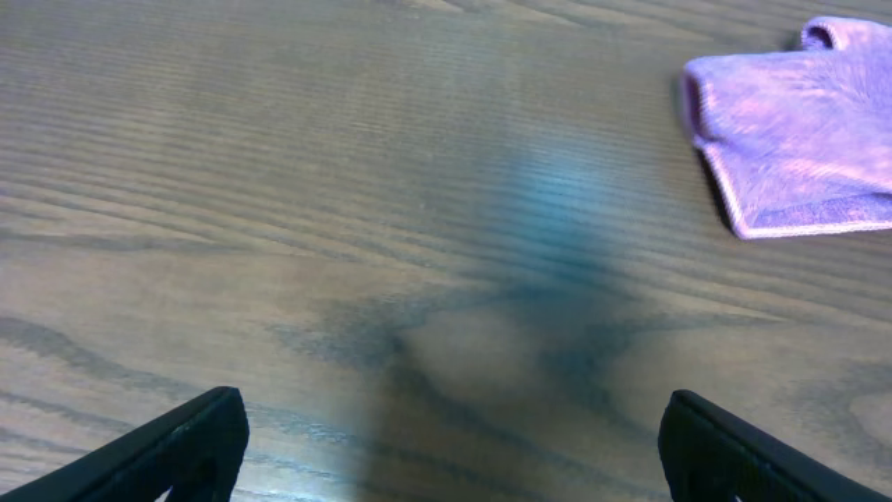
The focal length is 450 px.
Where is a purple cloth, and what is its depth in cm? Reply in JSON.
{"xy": [788, 110], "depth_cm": 21.8}
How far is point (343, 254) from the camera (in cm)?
21.6
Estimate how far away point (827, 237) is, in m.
0.23
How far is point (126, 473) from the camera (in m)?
0.06
